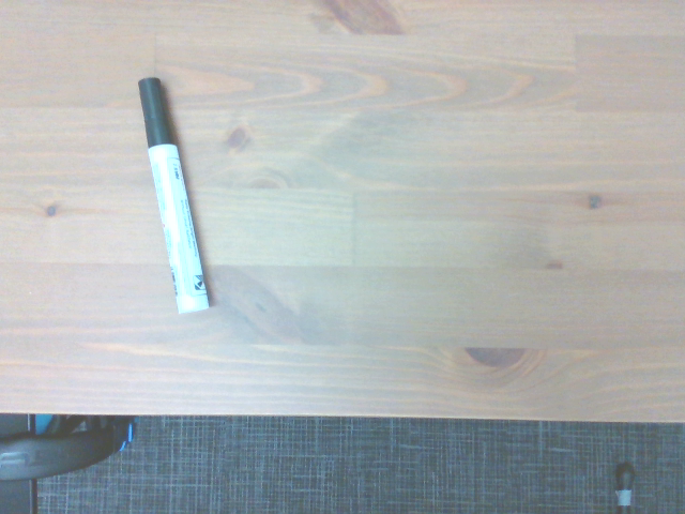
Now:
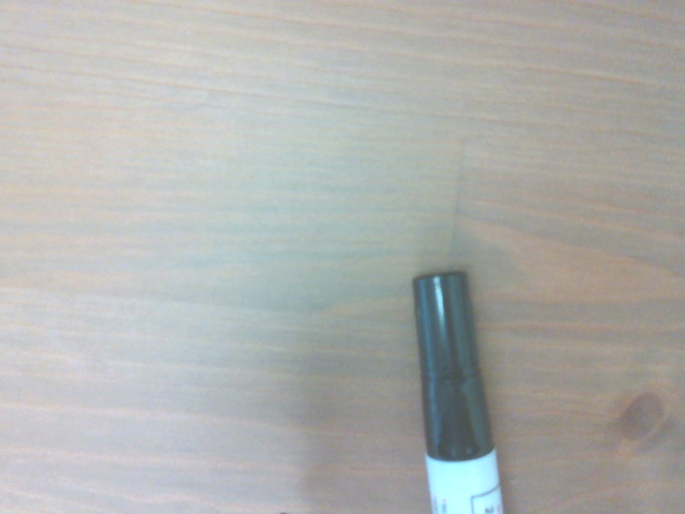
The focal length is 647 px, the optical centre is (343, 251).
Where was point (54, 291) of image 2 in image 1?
out of view
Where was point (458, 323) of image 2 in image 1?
[151, 98]
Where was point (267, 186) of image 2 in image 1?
[76, 58]
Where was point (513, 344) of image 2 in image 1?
[182, 113]
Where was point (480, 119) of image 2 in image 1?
[161, 25]
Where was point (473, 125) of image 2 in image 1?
[159, 27]
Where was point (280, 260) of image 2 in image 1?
[84, 87]
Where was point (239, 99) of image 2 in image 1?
[63, 24]
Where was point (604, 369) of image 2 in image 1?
[220, 120]
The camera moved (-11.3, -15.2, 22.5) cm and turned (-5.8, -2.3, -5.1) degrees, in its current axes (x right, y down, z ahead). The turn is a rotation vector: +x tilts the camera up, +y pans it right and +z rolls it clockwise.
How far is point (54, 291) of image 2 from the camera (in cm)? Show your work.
In image 1: out of view, so can't triangulate
Depth ≈ 16.4 cm
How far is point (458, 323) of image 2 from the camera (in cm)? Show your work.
In image 1: (151, 98)
Lens distortion: small
With the camera's turn undone = (151, 98) rotated by (5.8, 2.3, 5.1) degrees = (191, 13)
Shift in y = 13 − 323 = -310 px
Pixels from centre = 13 − 251 = -238 px
Depth = (focal length × move down − pixels from centre × move ahead) ÷ shift = (647 × (-15.2) − (-238) × 22.5) ÷ (-310) = (-9834.4 − (-5355)) ÷ (-310) = -4479.4 ÷ (-310) = 14.4 cm
